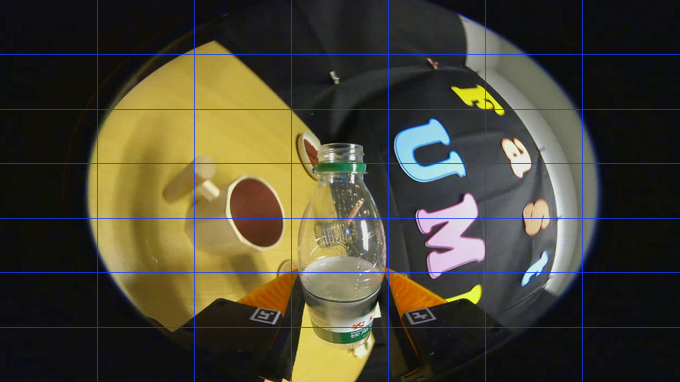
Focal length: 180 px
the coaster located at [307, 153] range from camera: 59.1cm
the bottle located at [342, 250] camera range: 9.3cm
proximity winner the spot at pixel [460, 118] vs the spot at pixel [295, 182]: the spot at pixel [295, 182]
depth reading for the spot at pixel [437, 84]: 77.9cm
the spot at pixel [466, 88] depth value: 71.6cm
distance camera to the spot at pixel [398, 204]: 68.7cm
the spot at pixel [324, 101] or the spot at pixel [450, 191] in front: the spot at pixel [450, 191]
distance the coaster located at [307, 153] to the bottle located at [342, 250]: 54.4cm
